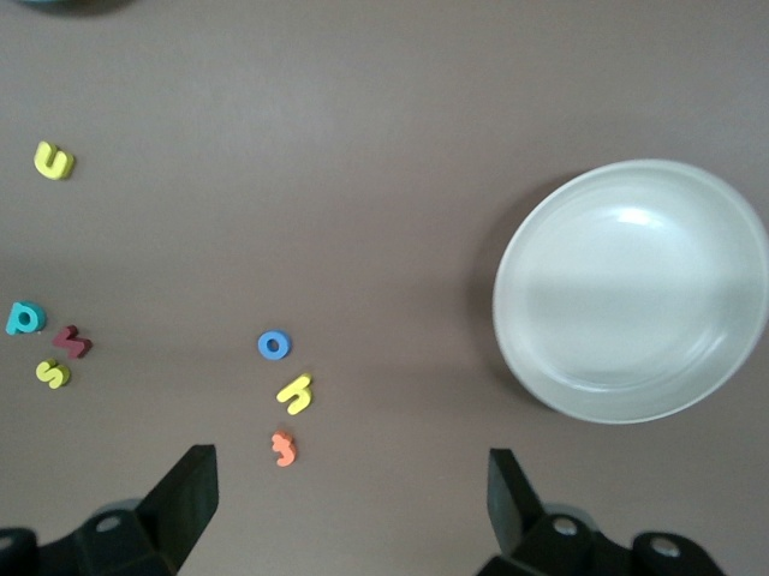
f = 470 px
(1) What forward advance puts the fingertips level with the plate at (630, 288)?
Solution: Around 20 cm forward.
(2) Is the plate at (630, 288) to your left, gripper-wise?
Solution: no
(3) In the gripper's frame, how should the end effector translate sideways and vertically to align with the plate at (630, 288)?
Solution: It's 20 cm right and 4 cm up in the gripper's frame.
